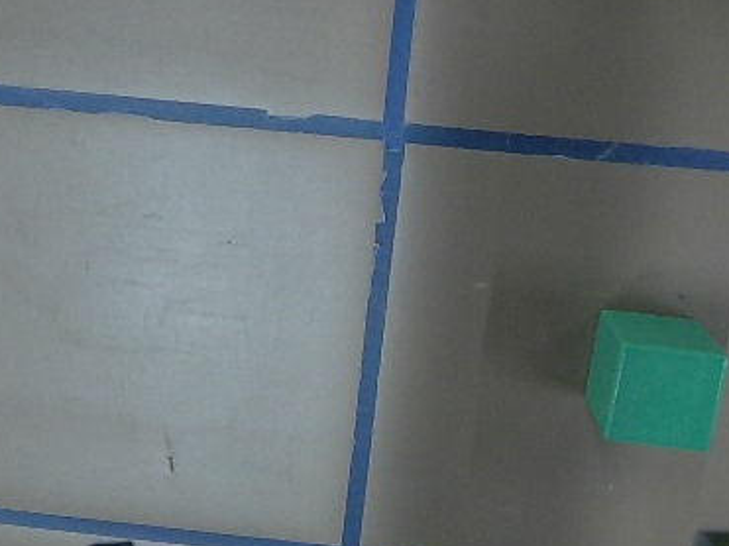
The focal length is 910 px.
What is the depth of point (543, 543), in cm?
49.7
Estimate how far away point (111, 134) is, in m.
0.457
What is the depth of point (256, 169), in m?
0.456
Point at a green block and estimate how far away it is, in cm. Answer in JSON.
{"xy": [657, 370], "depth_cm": 41.6}
